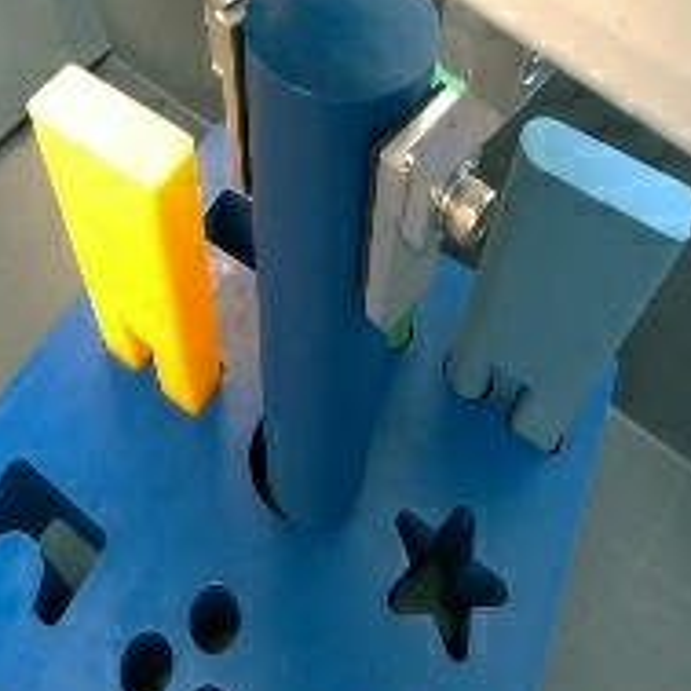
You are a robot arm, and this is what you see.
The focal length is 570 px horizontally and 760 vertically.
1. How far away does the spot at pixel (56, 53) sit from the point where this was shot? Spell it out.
Thirty-nine centimetres
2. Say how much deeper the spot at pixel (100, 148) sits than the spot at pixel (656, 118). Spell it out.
Nine centimetres
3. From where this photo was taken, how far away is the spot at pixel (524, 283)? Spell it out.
Twenty centimetres
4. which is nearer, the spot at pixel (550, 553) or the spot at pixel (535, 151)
The spot at pixel (535, 151)
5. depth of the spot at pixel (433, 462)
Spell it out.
Twenty-four centimetres
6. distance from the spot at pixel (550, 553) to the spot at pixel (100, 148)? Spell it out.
Twenty centimetres
